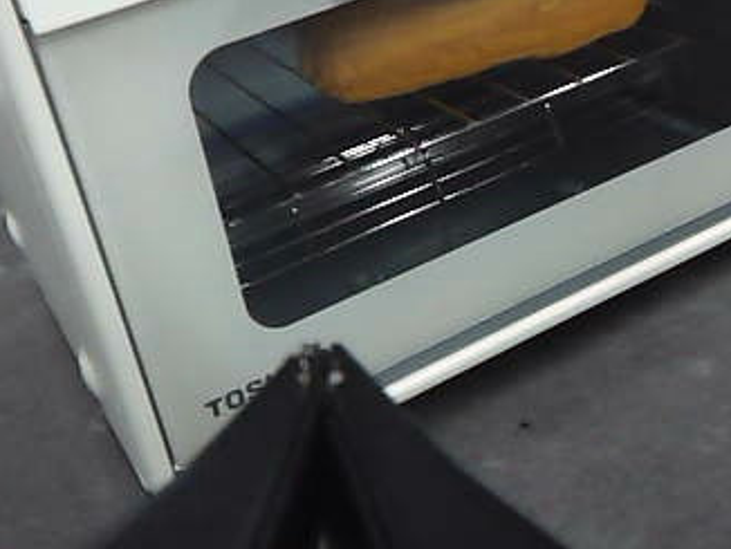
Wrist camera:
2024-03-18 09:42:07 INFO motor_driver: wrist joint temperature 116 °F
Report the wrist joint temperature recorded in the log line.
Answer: 116 °F
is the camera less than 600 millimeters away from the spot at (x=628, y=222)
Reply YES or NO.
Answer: YES
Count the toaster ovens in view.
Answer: There is one toaster oven.
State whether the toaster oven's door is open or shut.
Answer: The toaster oven's door is shut.
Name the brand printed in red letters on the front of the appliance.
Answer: The lettering is dark rather than red, and it is partly hidden, with only "TOS" clearly readable.
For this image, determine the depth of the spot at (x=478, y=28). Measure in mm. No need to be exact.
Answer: It's about 360 millimeters away.
